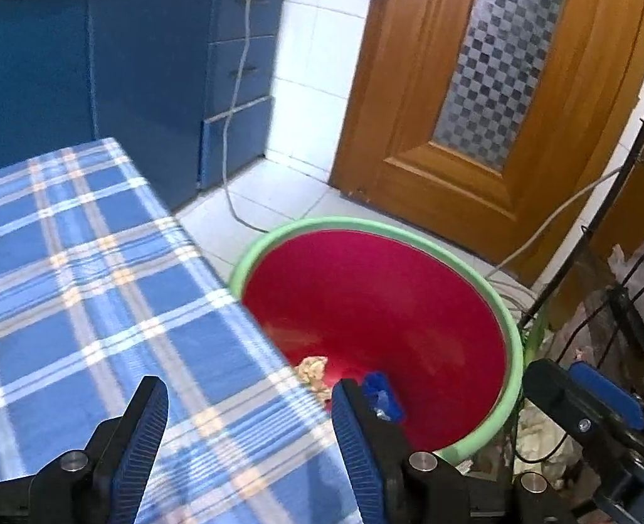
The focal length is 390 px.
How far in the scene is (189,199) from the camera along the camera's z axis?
1.16m

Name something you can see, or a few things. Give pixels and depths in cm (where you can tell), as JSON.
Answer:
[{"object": "checked tablecloth", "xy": [86, 334], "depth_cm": 19.0}, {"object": "blue cloth", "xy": [381, 400]}]

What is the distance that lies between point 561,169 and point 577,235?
9.75 inches

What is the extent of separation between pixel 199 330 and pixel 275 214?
3.458ft

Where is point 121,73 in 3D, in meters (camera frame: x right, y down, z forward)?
(-0.399, -0.408, 0.663)

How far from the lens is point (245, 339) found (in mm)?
215

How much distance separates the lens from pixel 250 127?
1.27m

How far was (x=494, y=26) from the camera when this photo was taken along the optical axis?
877 millimetres

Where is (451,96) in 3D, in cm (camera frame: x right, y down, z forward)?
(40.6, -49.6, 105.3)

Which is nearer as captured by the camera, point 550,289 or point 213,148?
point 550,289

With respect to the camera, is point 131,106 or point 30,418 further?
point 131,106

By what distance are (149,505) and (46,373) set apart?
94 millimetres

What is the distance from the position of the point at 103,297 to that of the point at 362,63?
1116 mm

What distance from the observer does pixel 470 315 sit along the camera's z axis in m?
0.35

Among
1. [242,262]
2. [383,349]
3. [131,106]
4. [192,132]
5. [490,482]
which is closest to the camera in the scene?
[490,482]

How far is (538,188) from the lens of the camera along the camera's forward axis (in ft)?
3.60

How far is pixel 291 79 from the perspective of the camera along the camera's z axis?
4.137 ft

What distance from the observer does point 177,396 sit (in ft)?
0.59
